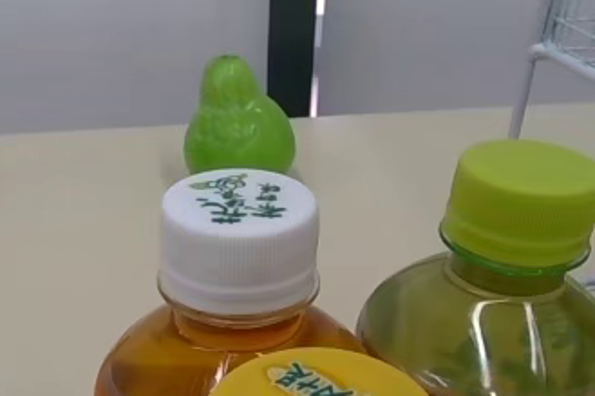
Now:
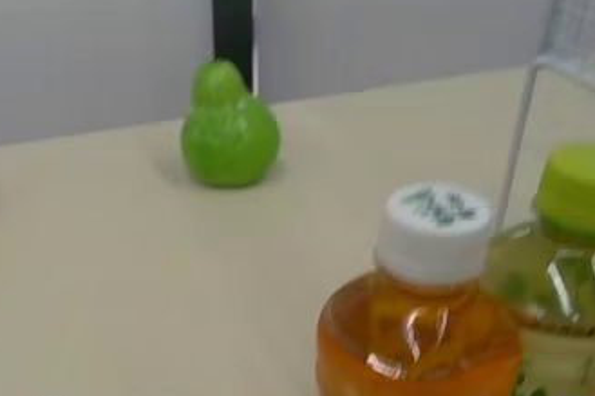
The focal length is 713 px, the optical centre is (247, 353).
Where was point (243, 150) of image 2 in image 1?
[246, 156]
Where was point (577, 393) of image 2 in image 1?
out of view
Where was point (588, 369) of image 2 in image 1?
out of view
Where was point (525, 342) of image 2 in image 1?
out of view
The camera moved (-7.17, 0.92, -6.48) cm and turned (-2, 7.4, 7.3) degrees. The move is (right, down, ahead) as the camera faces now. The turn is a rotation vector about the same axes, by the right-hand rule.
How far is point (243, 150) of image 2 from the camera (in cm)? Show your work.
Match in image 1: (246, 156)
Lens distortion: small
Corrected for the turn = (246, 156) rotated by (2, -7.4, -7.3) degrees = (126, 134)
Disparity in x = 126 - 243 = -117 px
Pixels from centre = 126 - 247 = -121 px
Depth = (focal length · move right - pixels from centre · move ahead) / disparity = (713 · (-7.17) - (-121) · (-6.48)) / (-117) = (-5112.21 - 784.08) / (-117) = -5896.29 / (-117) = 50.4 cm
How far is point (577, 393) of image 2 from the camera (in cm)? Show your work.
Match in image 1: out of view, so can't triangulate
Depth ≈ 23.4 cm
